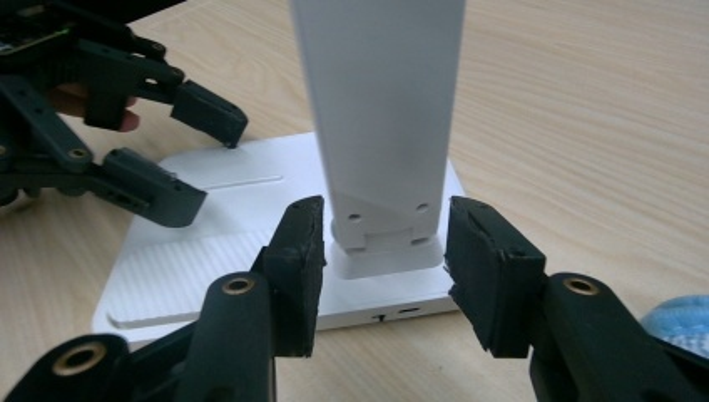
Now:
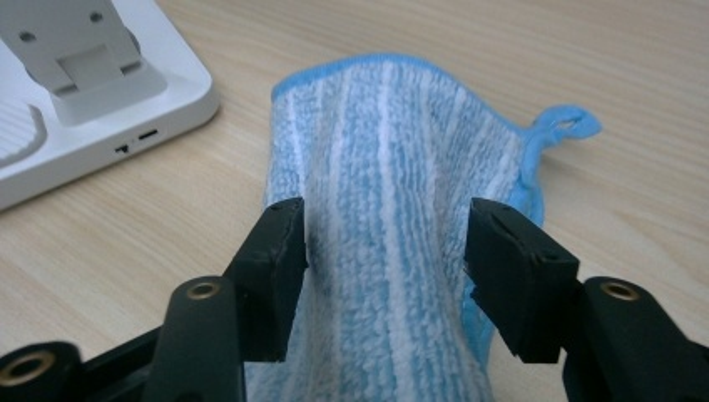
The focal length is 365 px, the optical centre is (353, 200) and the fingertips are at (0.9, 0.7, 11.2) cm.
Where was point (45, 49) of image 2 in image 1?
[362, 226]
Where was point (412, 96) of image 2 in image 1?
out of view
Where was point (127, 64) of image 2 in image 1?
[419, 238]
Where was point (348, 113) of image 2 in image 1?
out of view
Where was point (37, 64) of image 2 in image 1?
[347, 233]
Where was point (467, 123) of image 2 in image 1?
out of view
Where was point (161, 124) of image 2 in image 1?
[426, 305]
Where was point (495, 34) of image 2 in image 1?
out of view
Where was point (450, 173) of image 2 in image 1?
out of view
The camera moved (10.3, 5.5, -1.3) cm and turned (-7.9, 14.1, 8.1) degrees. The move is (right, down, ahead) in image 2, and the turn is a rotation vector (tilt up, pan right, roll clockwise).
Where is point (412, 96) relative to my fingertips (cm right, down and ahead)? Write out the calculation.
Same point in image 1: out of view, so can't triangulate
Depth by eye ≈ 12.5 cm
Right of the camera = (x - centre x) · depth / focal length = (412 - 353) · 12.5 / 365 = 2.0 cm
Down from the camera = (y - centre y) · depth / focal length = (96 - 200) · 12.5 / 365 = -3.6 cm
Offset = (right, down, depth) - fingertips = (2.0, -3.6, 12.5) - (0.9, 0.7, 11.2) = (1.1, -4.3, 1.3) cm
Between the fingers? no
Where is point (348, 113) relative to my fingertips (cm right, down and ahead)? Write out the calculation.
Same point in image 1: out of view, so can't triangulate
Depth by eye ≈ 12.3 cm
Right of the camera = (x - centre x) · depth / focal length = (348 - 353) · 12.3 / 365 = -0.2 cm
Down from the camera = (y - centre y) · depth / focal length = (113 - 200) · 12.3 / 365 = -2.9 cm
Offset = (right, down, depth) - fingertips = (-0.2, -2.9, 12.3) - (0.9, 0.7, 11.2) = (-1.1, -3.6, 1.1) cm
Between the fingers? no
